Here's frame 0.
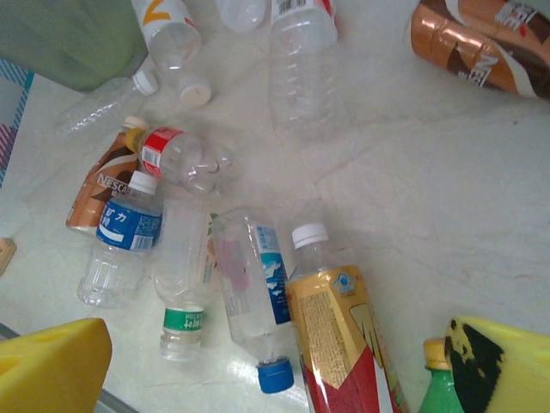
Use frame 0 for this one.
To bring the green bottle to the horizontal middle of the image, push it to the left.
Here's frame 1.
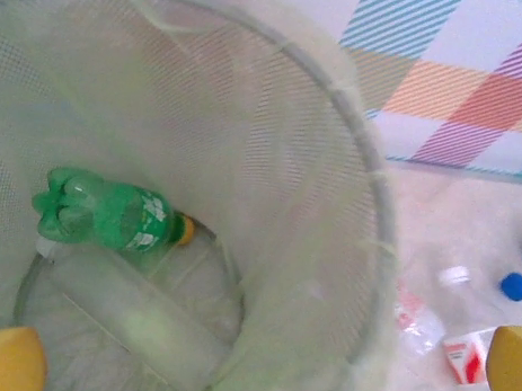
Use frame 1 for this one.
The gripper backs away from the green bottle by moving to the right.
